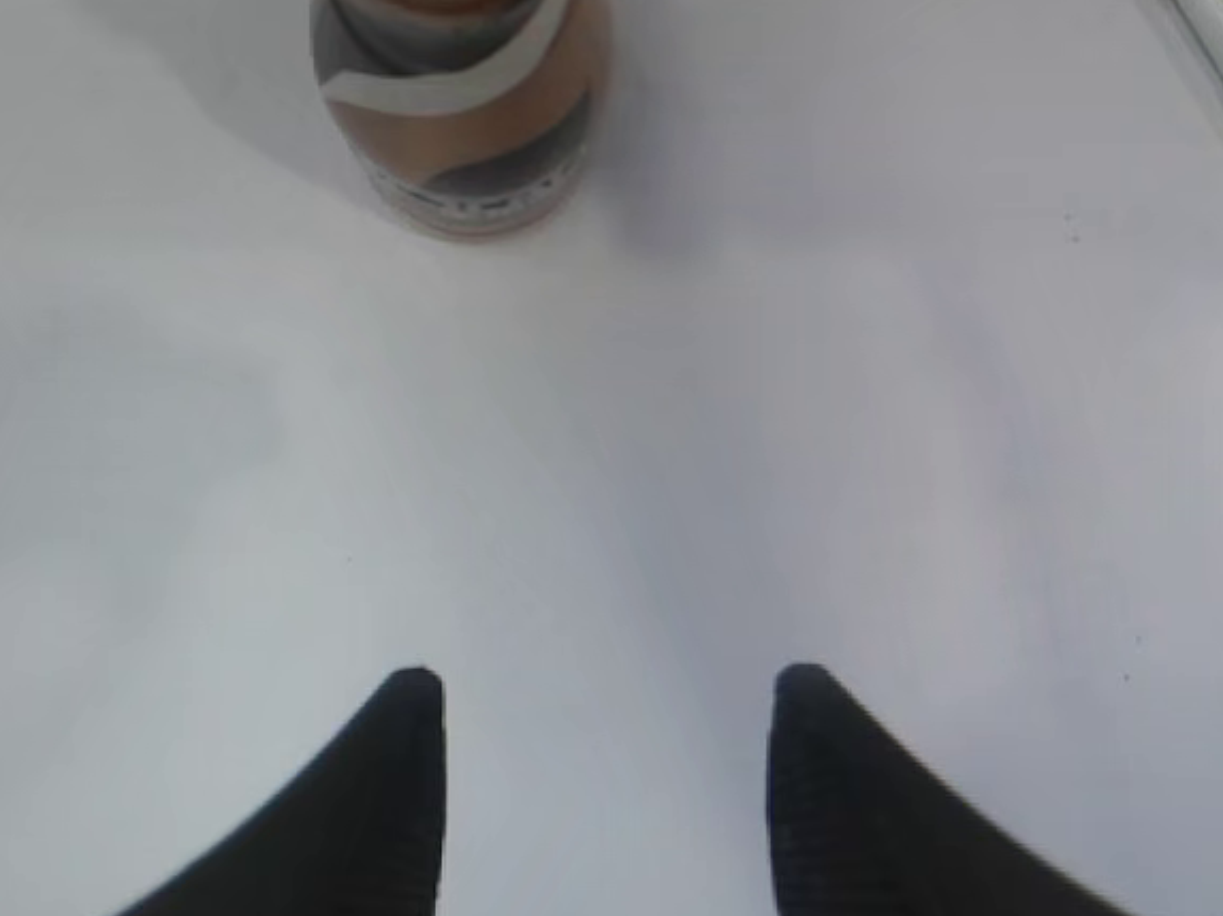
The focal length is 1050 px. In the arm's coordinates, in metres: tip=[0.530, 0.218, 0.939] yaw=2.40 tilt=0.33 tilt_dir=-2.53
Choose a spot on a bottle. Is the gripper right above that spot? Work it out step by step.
Bottle: at (466, 92)
Spot straight below the gripper: (554, 550)
Offset right in the image: about -0.019 m
Offset up in the image: about 0.091 m
Image right, in the arm's axes = (cos(yaw), sin(yaw)) = (cos(2.40), sin(2.40)) = (-0.737, 0.675)
Image up, in the arm's axes = (-sin(yaw), cos(yaw)) = (-0.675, -0.737)
Move = offset right * image right + offset up * image up = -0.019 * (-0.737, 0.675) + 0.091 * (-0.675, -0.737) = (-0.047, -0.080) m
New position = tip + move = (0.530, 0.218) + (-0.047, -0.080) = (0.483, 0.138) m
Distance to move = sqrt((-0.047)^2 + (-0.080)^2) = 0.093 m
Lined up (within 0.02 m)? 0.093 >= 0.02, so no
